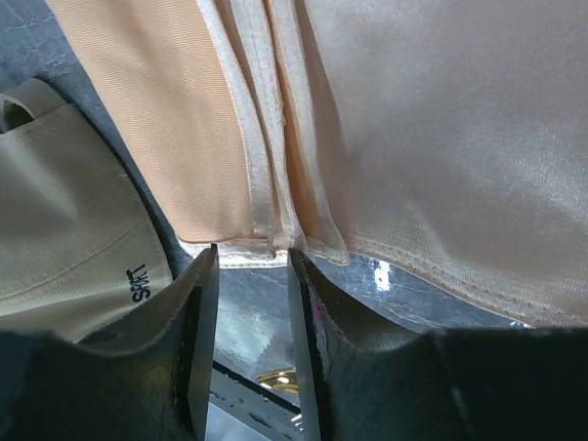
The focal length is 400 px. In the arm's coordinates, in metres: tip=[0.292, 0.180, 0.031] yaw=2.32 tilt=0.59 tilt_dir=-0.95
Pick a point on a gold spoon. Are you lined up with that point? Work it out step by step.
Gold spoon: at (276, 376)
Where the gripper would land: (256, 252)
Error right in the image ≈ 0.009 m
Error up in the image ≈ -0.123 m
Image right, in the arm's axes = (cos(yaw), sin(yaw)) = (cos(2.32), sin(2.32)) = (-0.681, 0.732)
Image up, in the arm's axes = (-sin(yaw), cos(yaw)) = (-0.732, -0.681)
Move = error right · image right + error up · image up = 0.009 · (-0.681, 0.732) + (-0.123) · (-0.732, -0.681) = (0.084, 0.090) m
Goal = tip + move = (0.292, 0.180) + (0.084, 0.090) = (0.376, 0.270) m
Distance to move = √(0.084² + 0.090²) = 0.123 m
Lined up (within 0.02 m)? 0.123 ≥ 0.02, so no
